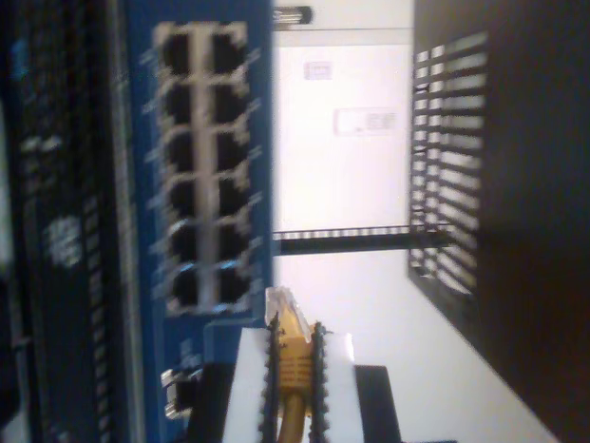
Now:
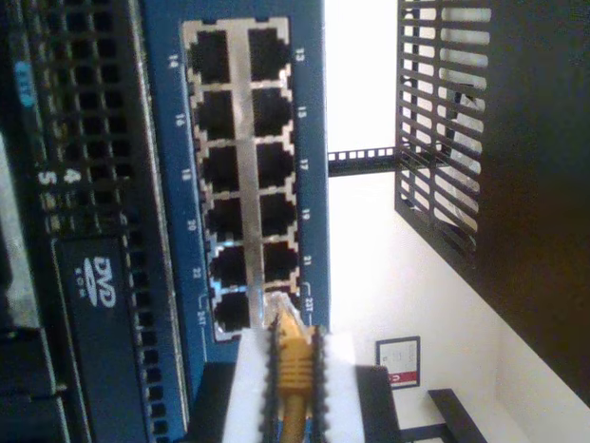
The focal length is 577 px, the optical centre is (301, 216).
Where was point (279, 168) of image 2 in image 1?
[230, 157]
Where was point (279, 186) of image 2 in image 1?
[230, 172]
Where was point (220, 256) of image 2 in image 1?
[176, 233]
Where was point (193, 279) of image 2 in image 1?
[150, 253]
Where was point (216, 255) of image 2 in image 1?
[172, 232]
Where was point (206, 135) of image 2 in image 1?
[169, 122]
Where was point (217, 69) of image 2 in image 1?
[184, 66]
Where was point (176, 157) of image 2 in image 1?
[141, 140]
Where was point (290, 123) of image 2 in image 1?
[242, 116]
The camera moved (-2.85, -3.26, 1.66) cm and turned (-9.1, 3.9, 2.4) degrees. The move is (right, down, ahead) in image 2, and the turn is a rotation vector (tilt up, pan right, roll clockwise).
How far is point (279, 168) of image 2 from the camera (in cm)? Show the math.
Same point in image 1: (230, 157)
Lens distortion: small
Corrected for the turn = (230, 157) rotated by (9.1, -3.9, -2.4) degrees = (182, 65)
Parallax in y = 65 - 168 = -103 px
Pixels from centre = 65 - 216 = -151 px
Depth = (focal length × move down - pixels from centre × move ahead) / parallax = (577 × (-3.26) - (-151) × 1.66) / (-103) = (-1881.02 - (-250.66)) / (-103) = -1630.36 / (-103) = 15.8 cm
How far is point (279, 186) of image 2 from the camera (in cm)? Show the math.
Same point in image 1: (230, 172)
Lens distortion: small
Corrected for the turn = (230, 172) rotated by (9.1, -3.9, -2.4) degrees = (184, 81)
Parallax in y = 81 - 186 = -105 px
Pixels from centre = 81 - 216 = -135 px
Depth = (focal length × move down - pixels from centre × move ahead) / parallax = (577 × (-3.26) - (-135) × 1.66) / (-105) = (-1881.02 - (-224.1)) / (-105) = -1656.92 / (-105) = 15.8 cm
